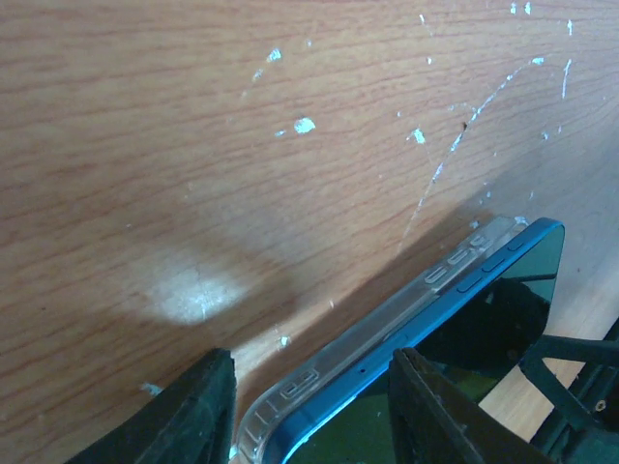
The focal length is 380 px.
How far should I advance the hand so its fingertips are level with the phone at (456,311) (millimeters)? 32 mm
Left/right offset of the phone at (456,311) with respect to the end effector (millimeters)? 48 mm to the right
